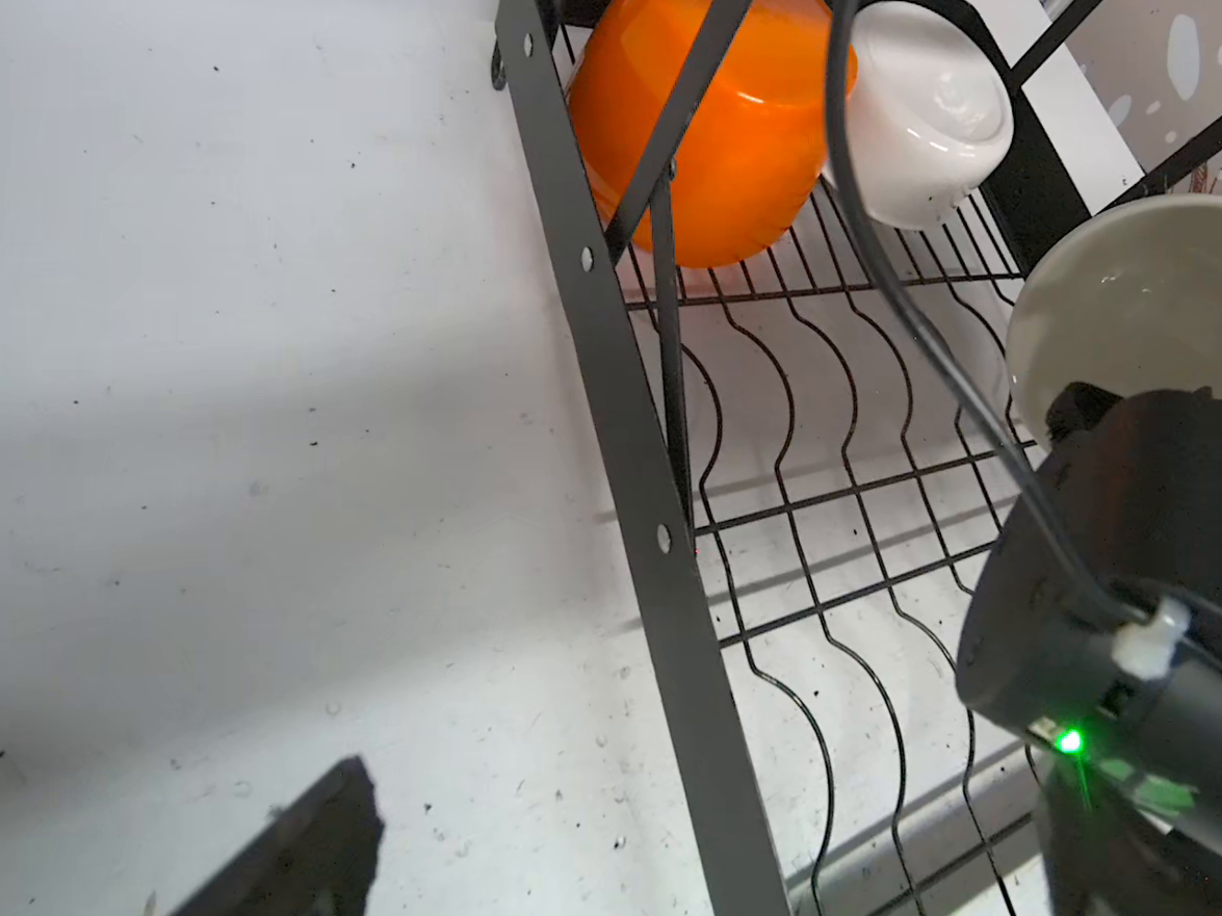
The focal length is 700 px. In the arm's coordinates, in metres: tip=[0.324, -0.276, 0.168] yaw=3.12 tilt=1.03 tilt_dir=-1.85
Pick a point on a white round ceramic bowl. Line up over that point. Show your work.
White round ceramic bowl: at (930, 113)
Where the gripper would land: (497, 803)
Gap right in the image ≈ 0.151 m
Gap up in the image ≈ 0.266 m
Image right, in the arm's axes = (cos(yaw), sin(yaw)) = (cos(3.12), sin(3.12)) = (-1.000, 0.022)
Image up, in the arm's axes = (-sin(yaw), cos(yaw)) = (-0.022, -1.000)
Move = gap right × image right + gap up × image up = 0.151 × (-1.000, 0.022) + 0.266 × (-0.022, -1.000) = (-0.157, -0.263) m
Goal = tip + move = (0.324, -0.276) + (-0.157, -0.263) = (0.167, -0.539) m
Distance to move = √((-0.157)² + (-0.263)²) = 0.306 m
Already lined up (within 0.02 m)? 0.306 ≥ 0.02, so no
